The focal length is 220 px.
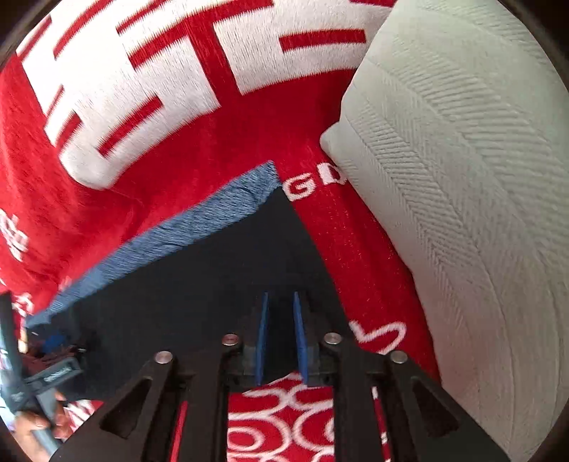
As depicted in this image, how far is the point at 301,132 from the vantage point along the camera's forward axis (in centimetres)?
18.2

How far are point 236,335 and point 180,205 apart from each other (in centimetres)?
15.3

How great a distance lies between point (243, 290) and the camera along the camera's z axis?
13.3cm

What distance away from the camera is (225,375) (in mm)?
63

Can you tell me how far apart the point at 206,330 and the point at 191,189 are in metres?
0.131

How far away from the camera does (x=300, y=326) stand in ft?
0.292

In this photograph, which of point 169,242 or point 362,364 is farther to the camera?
point 169,242

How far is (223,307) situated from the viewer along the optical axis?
13.2cm

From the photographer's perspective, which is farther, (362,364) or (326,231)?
(326,231)

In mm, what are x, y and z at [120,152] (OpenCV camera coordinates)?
(-155, -85, 157)

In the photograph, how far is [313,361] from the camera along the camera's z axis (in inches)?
2.74

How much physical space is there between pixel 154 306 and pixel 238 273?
0.255 ft

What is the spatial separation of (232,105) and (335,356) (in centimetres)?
18.8

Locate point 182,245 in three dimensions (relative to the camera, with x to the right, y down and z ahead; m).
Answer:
(-0.079, 0.004, 0.165)

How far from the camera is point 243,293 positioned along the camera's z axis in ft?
0.435

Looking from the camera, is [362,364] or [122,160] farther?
[122,160]

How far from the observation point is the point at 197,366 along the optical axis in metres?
0.062

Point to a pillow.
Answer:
(462, 177)
